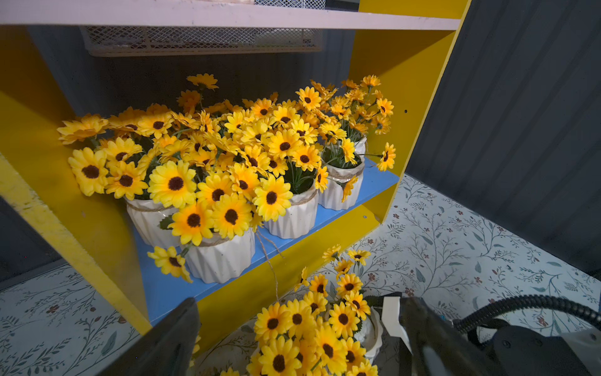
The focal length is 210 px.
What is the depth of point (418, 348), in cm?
8.3
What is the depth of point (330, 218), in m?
0.366
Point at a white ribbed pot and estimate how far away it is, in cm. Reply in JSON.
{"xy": [147, 213], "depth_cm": 25.9}
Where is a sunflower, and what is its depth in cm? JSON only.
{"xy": [86, 162], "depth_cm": 18.2}
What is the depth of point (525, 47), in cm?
48.8
